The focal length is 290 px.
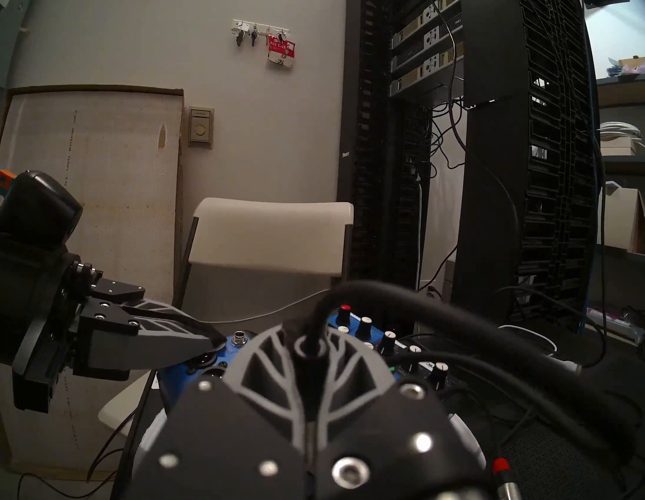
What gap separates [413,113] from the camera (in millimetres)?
1108

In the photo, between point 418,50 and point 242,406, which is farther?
point 418,50

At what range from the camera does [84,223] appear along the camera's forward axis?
74.4 cm

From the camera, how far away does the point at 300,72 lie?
3.493ft

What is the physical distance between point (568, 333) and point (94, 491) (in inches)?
50.08

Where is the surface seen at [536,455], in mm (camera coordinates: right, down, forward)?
(175, 165, 190)

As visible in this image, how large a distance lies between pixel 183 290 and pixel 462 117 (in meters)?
1.321

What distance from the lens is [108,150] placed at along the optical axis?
0.778 meters

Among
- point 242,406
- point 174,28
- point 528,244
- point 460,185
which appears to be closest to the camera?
point 242,406

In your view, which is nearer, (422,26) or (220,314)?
(422,26)

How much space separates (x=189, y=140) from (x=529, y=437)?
3.666 ft

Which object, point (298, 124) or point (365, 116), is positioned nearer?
point (365, 116)

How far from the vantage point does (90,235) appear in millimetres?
749

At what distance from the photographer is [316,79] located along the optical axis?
3.587 feet

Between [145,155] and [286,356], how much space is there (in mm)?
959

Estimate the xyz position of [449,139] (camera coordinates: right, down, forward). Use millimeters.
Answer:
(626, -547, 1376)

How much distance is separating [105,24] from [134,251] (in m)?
0.826

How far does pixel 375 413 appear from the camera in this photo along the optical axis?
68 mm

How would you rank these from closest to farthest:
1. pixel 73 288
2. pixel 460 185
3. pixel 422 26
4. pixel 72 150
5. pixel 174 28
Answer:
pixel 73 288, pixel 72 150, pixel 422 26, pixel 174 28, pixel 460 185

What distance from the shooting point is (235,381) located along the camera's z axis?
78 mm

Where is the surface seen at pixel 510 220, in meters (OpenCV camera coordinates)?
(0.323, -0.051, 0.474)

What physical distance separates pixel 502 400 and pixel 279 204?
73.2 cm

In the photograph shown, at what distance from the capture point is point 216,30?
36.43 inches
